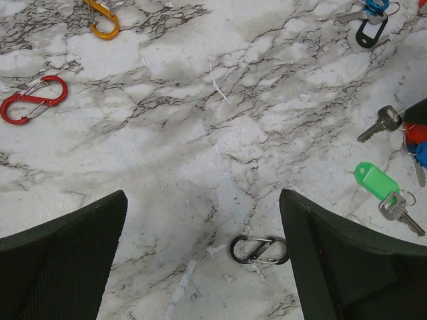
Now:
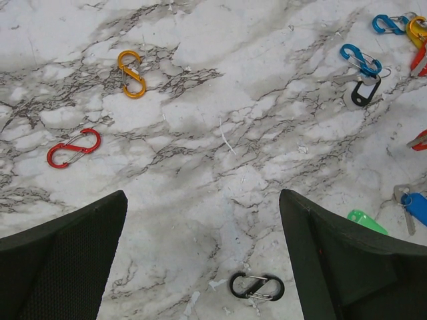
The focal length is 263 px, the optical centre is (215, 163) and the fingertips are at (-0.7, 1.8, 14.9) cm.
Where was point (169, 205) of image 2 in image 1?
[156, 163]
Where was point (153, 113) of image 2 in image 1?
[130, 57]
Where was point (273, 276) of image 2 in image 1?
[278, 237]
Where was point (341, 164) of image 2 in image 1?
[347, 112]
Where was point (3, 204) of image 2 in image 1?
out of view
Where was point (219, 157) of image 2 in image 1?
[211, 106]
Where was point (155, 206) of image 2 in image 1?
[139, 165]
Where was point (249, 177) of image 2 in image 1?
[246, 129]
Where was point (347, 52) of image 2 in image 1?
out of view
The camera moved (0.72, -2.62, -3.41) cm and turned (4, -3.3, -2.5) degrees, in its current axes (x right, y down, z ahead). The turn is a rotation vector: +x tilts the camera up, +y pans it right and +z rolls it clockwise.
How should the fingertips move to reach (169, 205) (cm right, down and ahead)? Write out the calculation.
Match in image 1: (156, 163)
Lens distortion: small
With the camera's turn undone = (156, 163) rotated by (-4, 3.3, 2.5) degrees = (171, 179)
Parallax in y = 179 - 205 = -26 px
Pixels from centre = 179 - 163 = 16 px
Depth = (focal length × move down - pixels from centre × move ahead) / parallax = (263 × (-2.62) - 16 × (-3.41)) / (-26) = (-689.06 - (-54.56)) / (-26) = -634.5 / (-26) = 24.4 cm
Right of the camera = (x - centre x) × depth / focal length = (169 - 215) × 24.4 / 263 = -4.3 cm
Down from the camera = (y - centre y) × depth / focal length = (205 - 163) × 24.4 / 263 = 3.9 cm
From the fingertips = (right, down, depth) - fingertips = (-4.3, 3.9, 24.4) - (-0.7, 1.8, 14.9) = (-3.6, 2.1, 9.5) cm
Between the fingers? no
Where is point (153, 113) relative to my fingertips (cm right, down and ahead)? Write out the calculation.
Match in image 1: (130, 57)
Lens distortion: small
With the camera's turn undone = (130, 57) rotated by (-4, 3.3, 2.5) degrees = (152, 76)
Parallax in y = 76 - 113 = -37 px
Pixels from centre = 76 - 163 = -87 px
Depth = (focal length × move down - pixels from centre × move ahead) / parallax = (263 × (-2.62) - (-87) × (-3.41)) / (-37) = (-689.06 - 296.67) / (-37) = -985.73 / (-37) = 26.6 cm
Right of the camera = (x - centre x) × depth / focal length = (153 - 215) × 26.6 / 263 = -6.3 cm
Down from the camera = (y - centre y) × depth / focal length = (113 - 163) × 26.6 / 263 = -5.1 cm
From the fingertips = (right, down, depth) - fingertips = (-6.3, -5.1, 26.6) - (-0.7, 1.8, 14.9) = (-5.6, -6.9, 11.7) cm
Between the fingers? no
